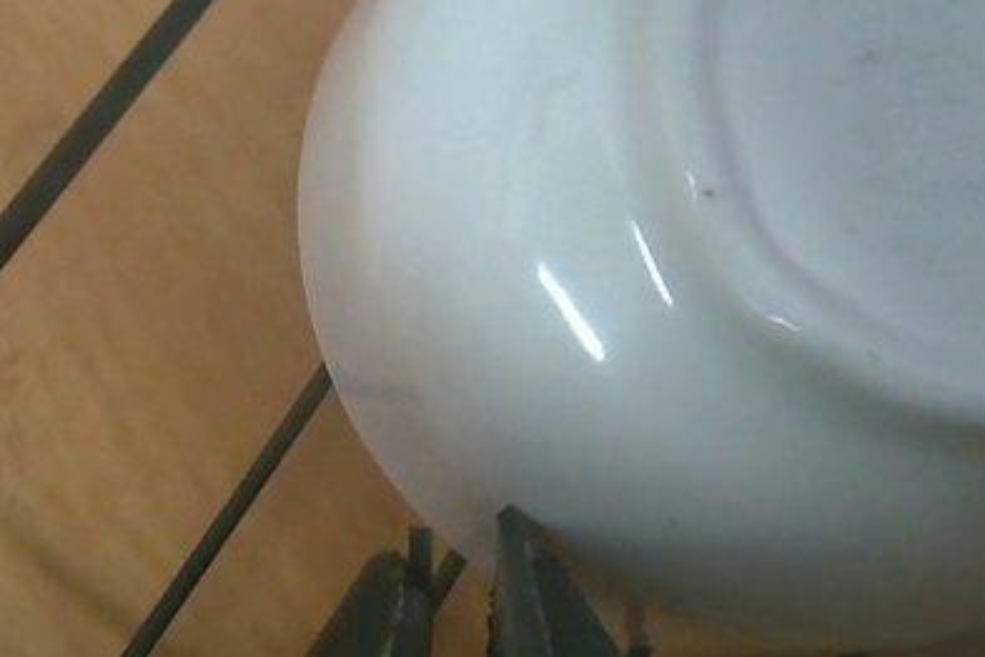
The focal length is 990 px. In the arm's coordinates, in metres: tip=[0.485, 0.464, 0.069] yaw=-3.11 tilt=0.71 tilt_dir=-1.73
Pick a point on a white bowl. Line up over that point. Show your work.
White bowl: pixel (780, 184)
Where the gripper would land: (405, 568)
Error right in the picture ≈ 0.026 m
Error up in the picture ≈ 0.037 m
Picture right, in the arm's axes = (cos(yaw), sin(yaw)) = (cos(-3.11), sin(-3.11)) = (-1.000, -0.032)
Picture up, in the arm's axes = (-sin(yaw), cos(yaw)) = (0.032, -1.000)
Move = error right · picture right + error up · picture up = 0.026 · (-1.000, -0.032) + 0.037 · (0.032, -1.000) = (-0.025, -0.038) m
New position = tip + move = (0.485, 0.464) + (-0.025, -0.038) = (0.460, 0.426) m
Distance to move = √((-0.025)² + (-0.038)²) = 0.045 m
Lined up before the move (within 0.02 m)? 0.045 ≥ 0.02, so no
